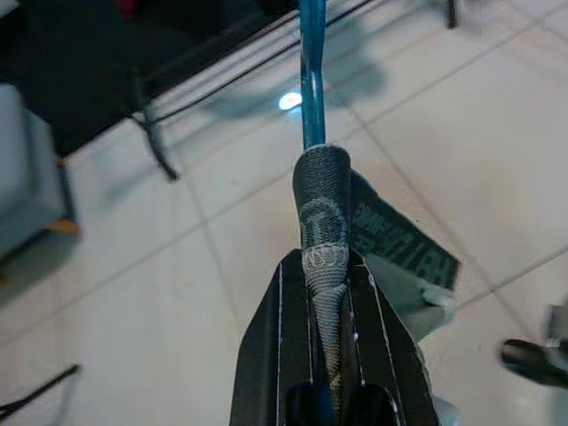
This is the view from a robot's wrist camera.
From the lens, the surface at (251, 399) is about 3 inches away.
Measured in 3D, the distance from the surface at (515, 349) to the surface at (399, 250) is 34 inches.
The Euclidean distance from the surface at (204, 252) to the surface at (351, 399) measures 42 inches.
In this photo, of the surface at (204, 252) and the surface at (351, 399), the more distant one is the surface at (204, 252).
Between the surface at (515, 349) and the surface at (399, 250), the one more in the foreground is the surface at (399, 250).
